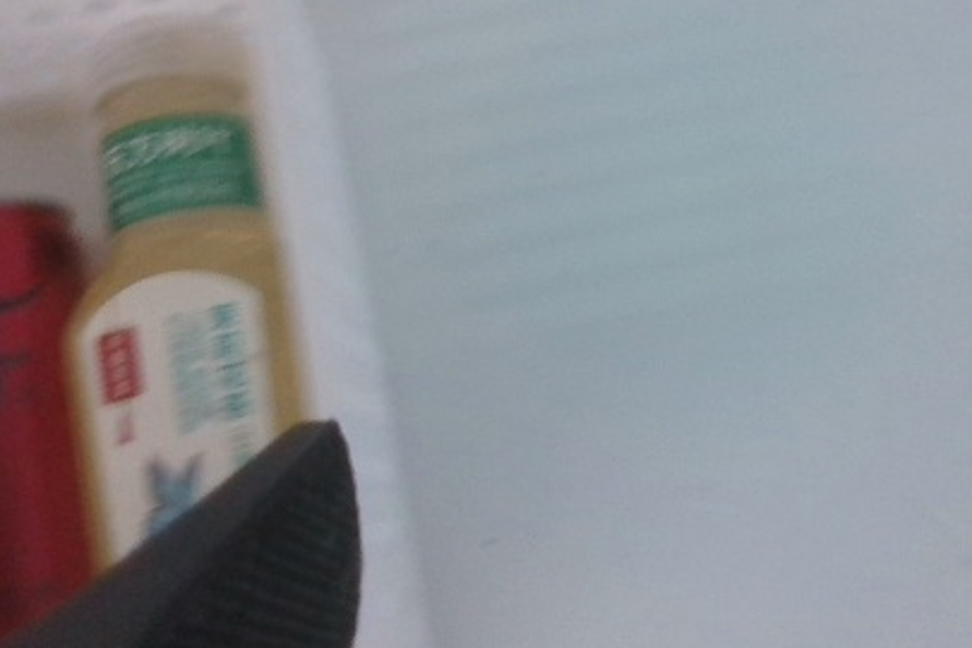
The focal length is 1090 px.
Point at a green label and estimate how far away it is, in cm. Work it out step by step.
Pixel: (178, 157)
Endpoints: (107, 179), (254, 156)
Size in the image = √((254 − 107)² + (179 − 156)²) = 149 px
Actual size ≈ 4.0 cm
Distance from the camera = focal length × actual size ÷ size in the image = 1090 × 4.0 ÷ 149 = 29.3 cm
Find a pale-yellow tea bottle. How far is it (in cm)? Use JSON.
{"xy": [183, 349], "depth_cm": 27.4}
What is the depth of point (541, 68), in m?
0.372
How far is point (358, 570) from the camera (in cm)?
11.8
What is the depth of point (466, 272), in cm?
35.2
